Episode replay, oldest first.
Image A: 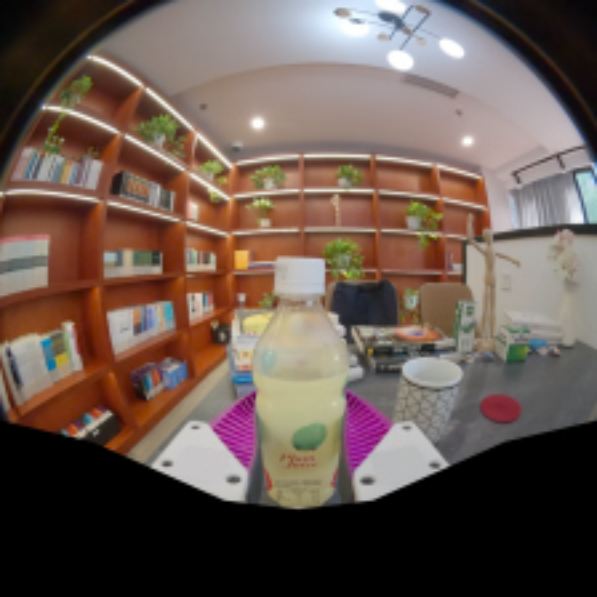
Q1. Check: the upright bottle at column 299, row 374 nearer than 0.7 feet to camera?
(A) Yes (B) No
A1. A

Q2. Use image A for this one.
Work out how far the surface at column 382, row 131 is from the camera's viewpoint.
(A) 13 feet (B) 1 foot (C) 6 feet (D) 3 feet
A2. C

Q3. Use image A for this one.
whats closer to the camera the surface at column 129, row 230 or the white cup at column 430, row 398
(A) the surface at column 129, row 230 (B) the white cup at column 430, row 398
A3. B

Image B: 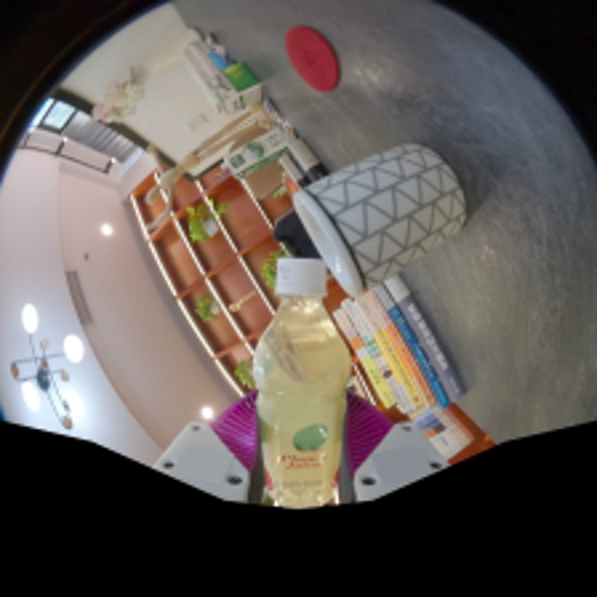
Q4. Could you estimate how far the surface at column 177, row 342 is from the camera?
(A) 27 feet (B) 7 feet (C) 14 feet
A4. B

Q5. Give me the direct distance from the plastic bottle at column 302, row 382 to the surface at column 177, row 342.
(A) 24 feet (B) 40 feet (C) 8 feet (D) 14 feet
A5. C

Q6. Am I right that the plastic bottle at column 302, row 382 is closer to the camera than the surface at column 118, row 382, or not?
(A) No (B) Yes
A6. B

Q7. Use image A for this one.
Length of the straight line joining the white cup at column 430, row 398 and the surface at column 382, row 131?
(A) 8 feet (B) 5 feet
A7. A

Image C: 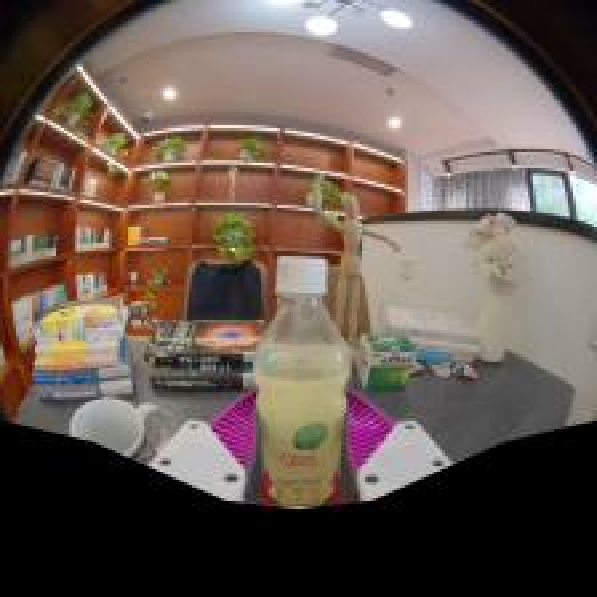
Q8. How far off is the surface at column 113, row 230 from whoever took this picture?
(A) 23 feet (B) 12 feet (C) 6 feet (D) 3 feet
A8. C

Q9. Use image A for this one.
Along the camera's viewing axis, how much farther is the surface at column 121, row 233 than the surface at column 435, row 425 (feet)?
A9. 3 feet

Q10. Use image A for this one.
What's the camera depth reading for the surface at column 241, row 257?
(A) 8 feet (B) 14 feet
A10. A

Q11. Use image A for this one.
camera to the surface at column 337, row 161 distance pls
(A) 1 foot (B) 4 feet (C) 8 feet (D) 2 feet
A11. C

